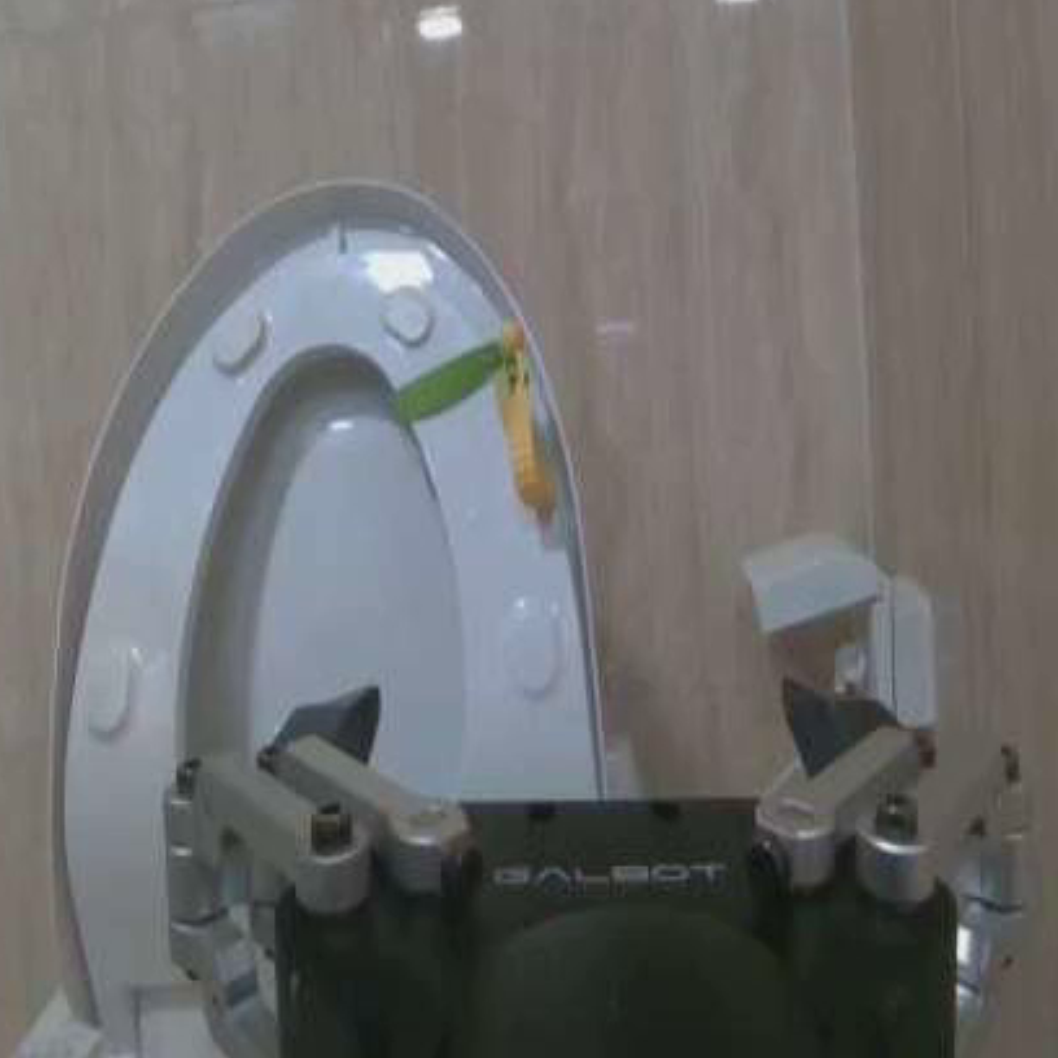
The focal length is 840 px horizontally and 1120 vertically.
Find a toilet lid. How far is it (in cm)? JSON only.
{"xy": [289, 545], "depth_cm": 65.1}
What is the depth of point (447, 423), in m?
0.604
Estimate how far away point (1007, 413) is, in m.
0.590
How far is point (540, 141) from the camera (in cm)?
90.1
